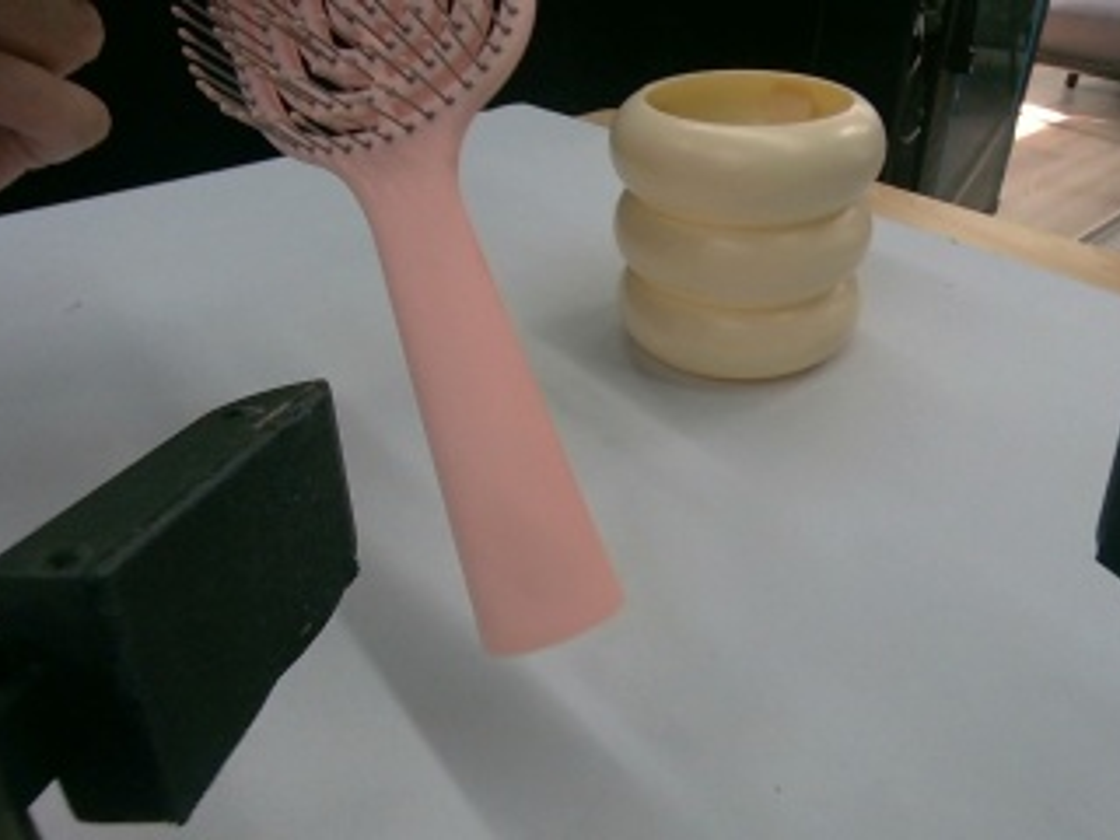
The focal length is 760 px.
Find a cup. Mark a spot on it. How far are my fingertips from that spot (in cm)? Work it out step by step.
Where the fingertips would meet: pixel (730, 464), depth: about 11.2 cm
Cup: pixel (747, 218), depth: about 26.1 cm
Ahead = object depth - fingertip depth = 26.1 - 11.2 = 14.9 cm
Right of the fingertips: about 1.7 cm
Down from the fingertips: about -7.5 cm
Straight-line distance = sqrt(ahead^2 + right^2 + down^2) = sqrt(14.9^2 + 1.7^2 + (-7.5)^2) = 16.8 cm
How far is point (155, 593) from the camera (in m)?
0.06
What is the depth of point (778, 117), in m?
0.32
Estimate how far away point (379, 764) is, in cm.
17.8
